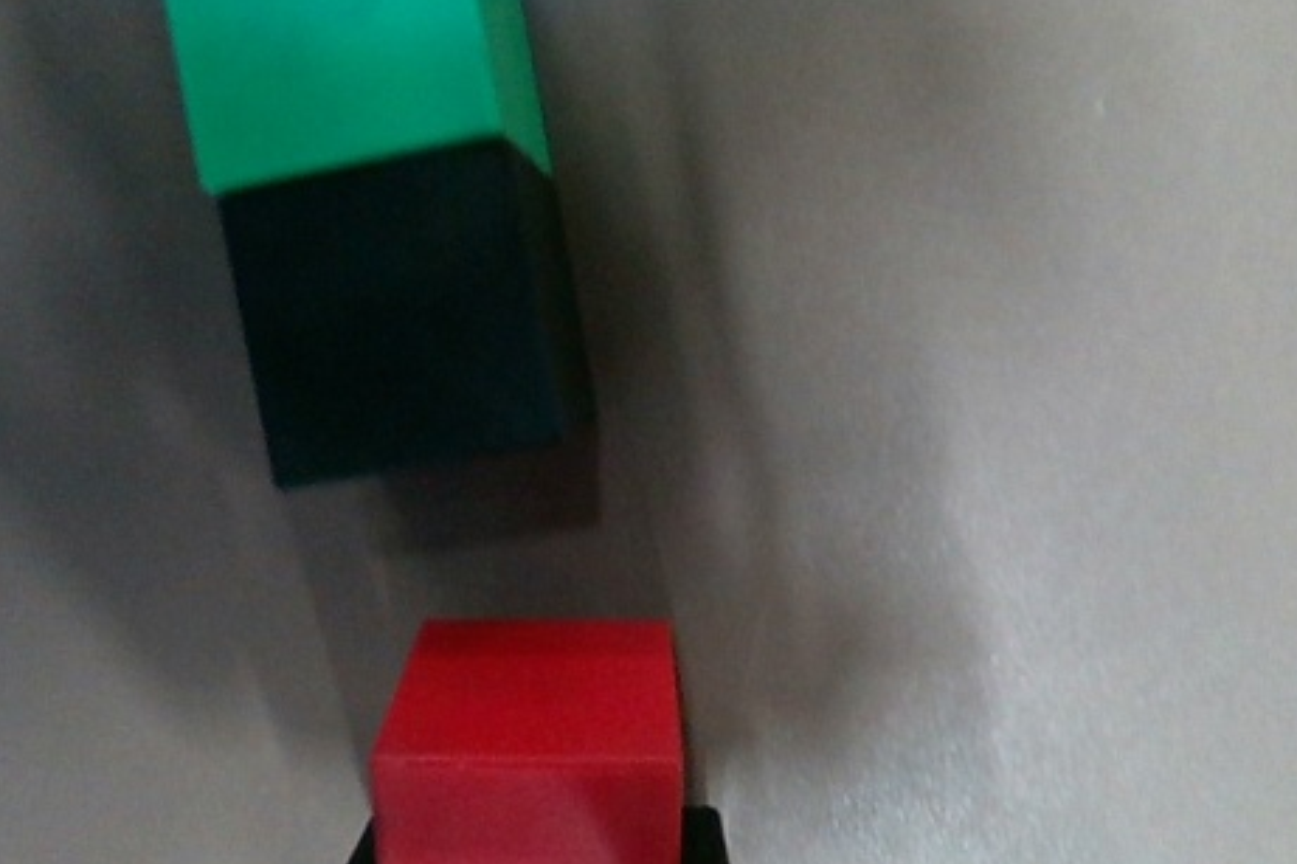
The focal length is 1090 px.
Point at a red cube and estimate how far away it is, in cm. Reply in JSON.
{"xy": [530, 750], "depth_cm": 12.2}
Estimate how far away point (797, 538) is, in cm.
15.5
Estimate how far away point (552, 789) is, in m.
0.12
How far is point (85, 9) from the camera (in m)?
0.16
